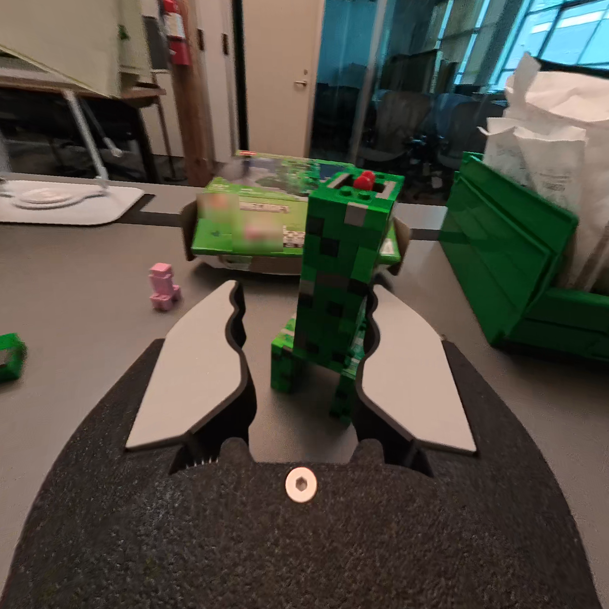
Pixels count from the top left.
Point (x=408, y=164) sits 280 centimetres from the camera.
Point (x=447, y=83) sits 427 centimetres from the camera.
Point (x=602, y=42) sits 309 centimetres from the camera.
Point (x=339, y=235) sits 11 centimetres from the camera.
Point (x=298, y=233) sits 28 centimetres from the camera.
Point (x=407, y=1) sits 337 centimetres from the camera.
